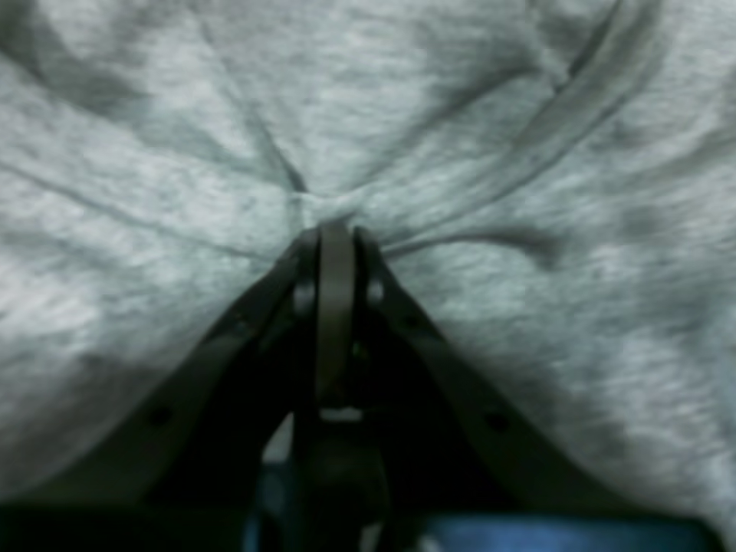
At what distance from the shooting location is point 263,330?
0.278 ft

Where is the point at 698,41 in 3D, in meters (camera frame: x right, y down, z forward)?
(0.112, -0.080, 0.149)

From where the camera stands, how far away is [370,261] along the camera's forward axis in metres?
0.101

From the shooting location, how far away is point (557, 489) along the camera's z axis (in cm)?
5.7

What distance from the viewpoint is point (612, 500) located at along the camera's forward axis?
0.056 m

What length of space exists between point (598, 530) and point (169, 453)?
0.053 m

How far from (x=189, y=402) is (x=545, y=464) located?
0.054 m

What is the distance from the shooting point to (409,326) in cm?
8.8

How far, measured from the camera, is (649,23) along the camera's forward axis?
0.479 ft

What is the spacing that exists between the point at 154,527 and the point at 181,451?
1.9 cm

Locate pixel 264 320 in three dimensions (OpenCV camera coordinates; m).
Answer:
(-0.022, 0.009, 0.086)

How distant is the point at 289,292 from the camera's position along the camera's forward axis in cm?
9.6

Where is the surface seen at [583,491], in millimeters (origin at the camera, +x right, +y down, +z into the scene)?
(28, 29, 57)

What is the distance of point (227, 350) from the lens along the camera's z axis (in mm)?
77

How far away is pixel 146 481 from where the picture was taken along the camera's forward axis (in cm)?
5.1
